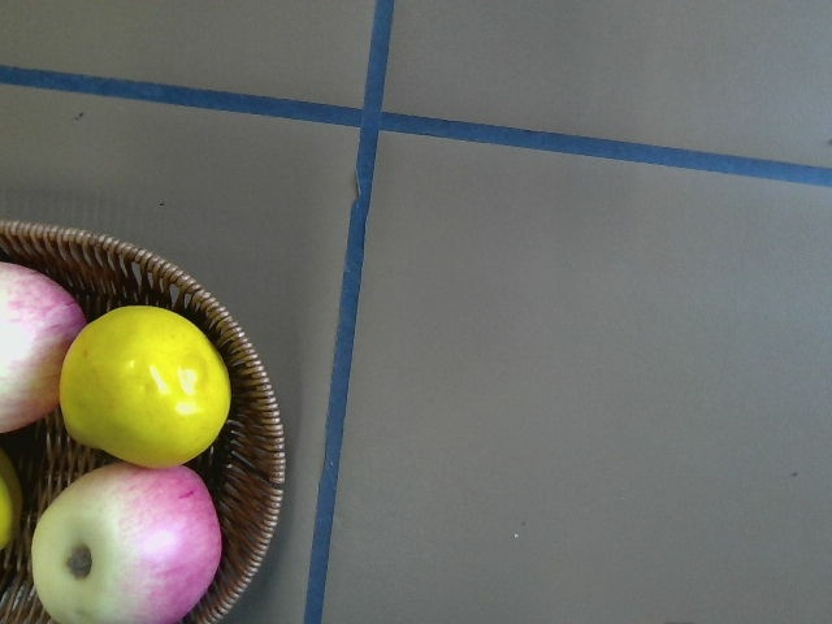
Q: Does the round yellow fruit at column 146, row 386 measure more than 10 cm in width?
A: No
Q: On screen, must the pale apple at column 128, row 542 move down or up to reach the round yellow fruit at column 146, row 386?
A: Up
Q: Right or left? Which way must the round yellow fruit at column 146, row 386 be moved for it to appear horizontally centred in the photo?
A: Right
